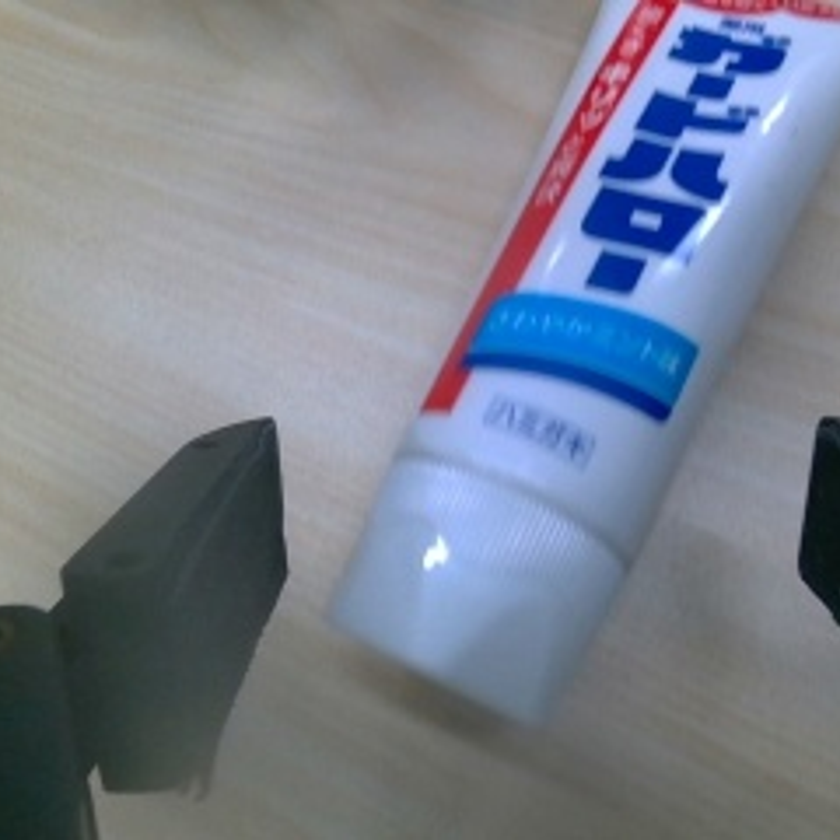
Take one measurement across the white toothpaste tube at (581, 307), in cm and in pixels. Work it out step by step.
True size: about 3.8 cm
Endpoints: (495, 263), (716, 376)
Size in the image = sqrt((716 - 495)^2 + (376 - 263)^2) = 248 px
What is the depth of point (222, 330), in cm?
15.5
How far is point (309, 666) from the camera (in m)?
0.135
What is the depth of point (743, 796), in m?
0.124
